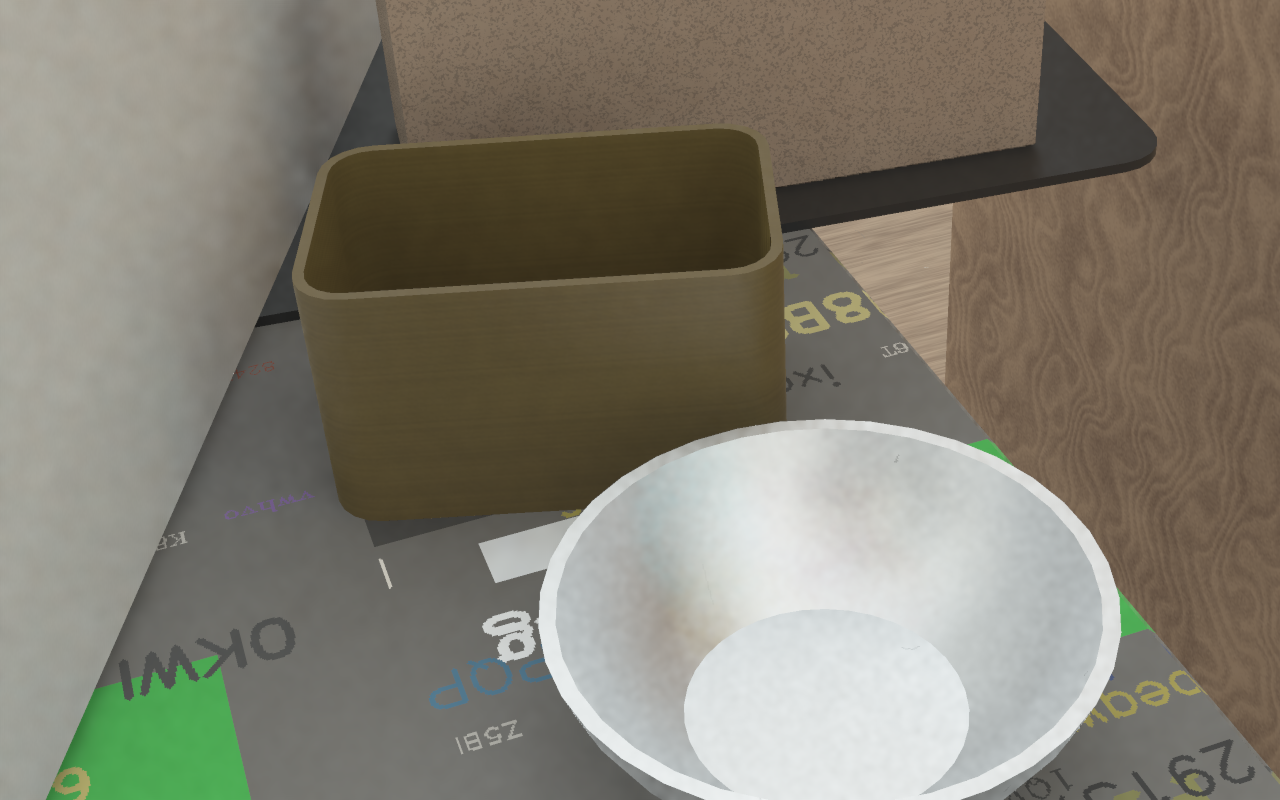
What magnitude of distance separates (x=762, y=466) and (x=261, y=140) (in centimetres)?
17.3

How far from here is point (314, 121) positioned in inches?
19.79

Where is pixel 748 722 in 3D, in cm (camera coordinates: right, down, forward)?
(2.0, 5.9, 33.3)

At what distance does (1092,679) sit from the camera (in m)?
0.30

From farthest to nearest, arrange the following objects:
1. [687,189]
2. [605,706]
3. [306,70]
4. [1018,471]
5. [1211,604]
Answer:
[1211,604] → [306,70] → [687,189] → [1018,471] → [605,706]

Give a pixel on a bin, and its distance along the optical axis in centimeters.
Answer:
[546, 350], 36.5 centimeters

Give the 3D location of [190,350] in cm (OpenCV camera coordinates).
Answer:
(-10.0, -1.1, 40.5)

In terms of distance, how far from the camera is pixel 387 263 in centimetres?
42.3

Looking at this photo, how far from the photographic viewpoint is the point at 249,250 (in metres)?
0.45

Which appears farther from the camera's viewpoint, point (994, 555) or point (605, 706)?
point (994, 555)

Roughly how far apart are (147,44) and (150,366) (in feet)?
0.22

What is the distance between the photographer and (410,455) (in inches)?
14.99

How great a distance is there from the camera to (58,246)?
33.6 centimetres

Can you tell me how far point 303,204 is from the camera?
0.49 metres

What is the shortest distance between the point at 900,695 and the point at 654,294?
0.297 ft

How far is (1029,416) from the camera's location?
1.15 metres

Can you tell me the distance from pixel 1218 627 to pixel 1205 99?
0.29 meters

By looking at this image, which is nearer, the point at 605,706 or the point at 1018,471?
the point at 605,706
